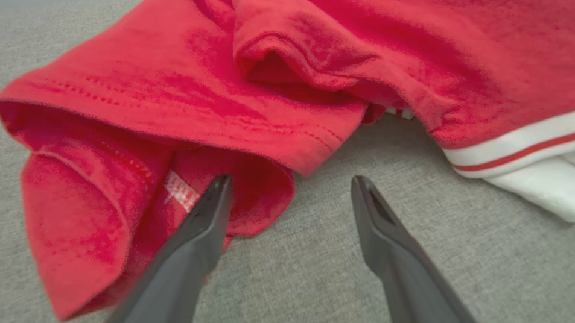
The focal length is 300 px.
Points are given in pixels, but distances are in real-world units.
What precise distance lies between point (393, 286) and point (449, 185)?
8.9cm

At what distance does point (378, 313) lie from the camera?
10.8 cm

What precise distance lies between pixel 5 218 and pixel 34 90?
2.73 inches

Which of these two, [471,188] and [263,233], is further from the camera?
[471,188]

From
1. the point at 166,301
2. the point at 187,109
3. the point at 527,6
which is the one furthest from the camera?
the point at 527,6

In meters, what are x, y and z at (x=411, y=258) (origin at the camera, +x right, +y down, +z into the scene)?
(0.030, 0.024, 0.071)

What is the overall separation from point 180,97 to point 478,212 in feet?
0.45

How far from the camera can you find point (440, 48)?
0.12m

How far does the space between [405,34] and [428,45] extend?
0.01 meters

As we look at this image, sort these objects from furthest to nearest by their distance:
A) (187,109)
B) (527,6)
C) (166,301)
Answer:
(527,6), (187,109), (166,301)

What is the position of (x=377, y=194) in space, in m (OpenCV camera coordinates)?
(0.028, 0.011, 0.093)

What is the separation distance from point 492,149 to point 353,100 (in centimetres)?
6.8

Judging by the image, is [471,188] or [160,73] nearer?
[160,73]

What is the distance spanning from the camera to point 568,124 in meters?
0.13

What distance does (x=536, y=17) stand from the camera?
0.401 ft

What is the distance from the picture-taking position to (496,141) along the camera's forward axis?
129mm

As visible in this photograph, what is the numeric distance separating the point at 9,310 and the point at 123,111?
0.08m

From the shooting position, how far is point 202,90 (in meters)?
0.10

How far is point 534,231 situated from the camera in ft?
0.43

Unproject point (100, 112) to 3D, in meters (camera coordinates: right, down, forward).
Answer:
(-0.056, -0.015, 0.086)

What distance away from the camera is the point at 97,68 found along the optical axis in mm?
95

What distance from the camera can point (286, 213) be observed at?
4.97 inches

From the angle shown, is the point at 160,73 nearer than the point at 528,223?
Yes
